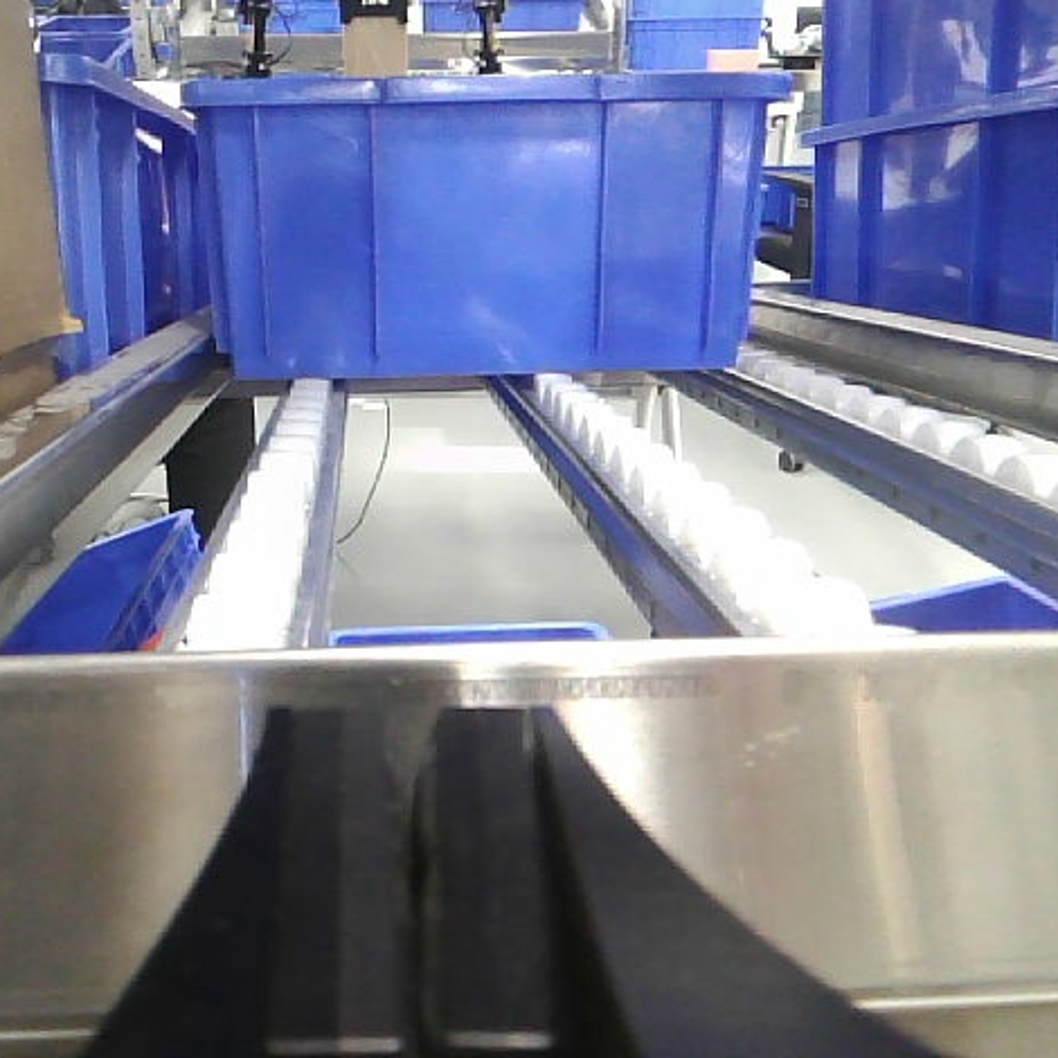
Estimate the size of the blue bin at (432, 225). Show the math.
Actual size ≈ 33.4 cm
Edges: (209, 228), (756, 222)
Apparent size = √((756 - 209)² + (228 - 222)²) = 547 px
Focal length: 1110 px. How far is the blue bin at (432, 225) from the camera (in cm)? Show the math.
Depth = focal length · actual size / apparent size = 1110 · 33.4 / 547 = 67.8 cm
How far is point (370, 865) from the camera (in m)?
0.084
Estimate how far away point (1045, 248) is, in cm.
73.0
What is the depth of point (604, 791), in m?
0.095
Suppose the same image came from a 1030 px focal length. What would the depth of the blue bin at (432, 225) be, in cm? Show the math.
Depth = focal length · actual size / apparent size = 1030 · 33.4 / 547 = 62.9 cm
